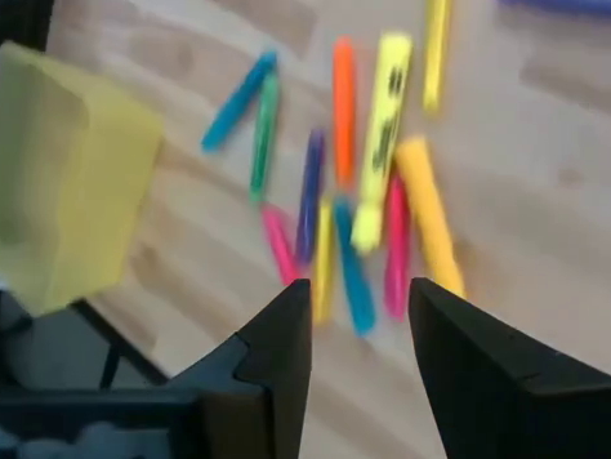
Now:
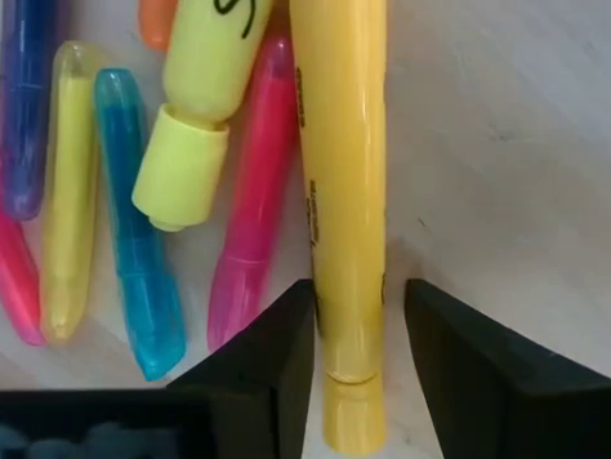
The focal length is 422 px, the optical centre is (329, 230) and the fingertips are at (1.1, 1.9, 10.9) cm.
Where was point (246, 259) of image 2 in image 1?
[398, 265]
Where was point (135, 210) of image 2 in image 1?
[350, 247]
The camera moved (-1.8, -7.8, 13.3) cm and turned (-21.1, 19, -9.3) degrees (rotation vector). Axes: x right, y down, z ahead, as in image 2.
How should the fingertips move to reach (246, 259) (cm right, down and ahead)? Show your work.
Same point in image 1: (398, 265)
Lens distortion: small
Corrected for the turn = (398, 265) rotated by (21.1, -19, 9.3) degrees = (262, 105)
Disparity in y = 105 − 259 = -154 px
Pixels from centre = 105 − 230 = -125 px
Depth = (focal length × move down − pixels from centre × move ahead) ÷ disparity = (422 × (-7.8) − (-125) × 13.3) ÷ (-154) = (-3291.6 − (-1662.5)) ÷ (-154) = -1629.1 ÷ (-154) = 10.6 cm
Right of the camera = (x − centre x) × depth ÷ focal length = (246 − 329) × 10.6 ÷ 422 = -2.1 cm
Down from the camera = (y − centre y) × depth ÷ focal length = (259 − 230) × 10.6 ÷ 422 = 0.7 cm
From the fingertips = (right, down, depth) − fingertips = (-2.1, 0.7, 10.6) − (1.1, 1.9, 10.9) = (-3.2, -1.2, -0.3) cm
Between the fingers? maybe
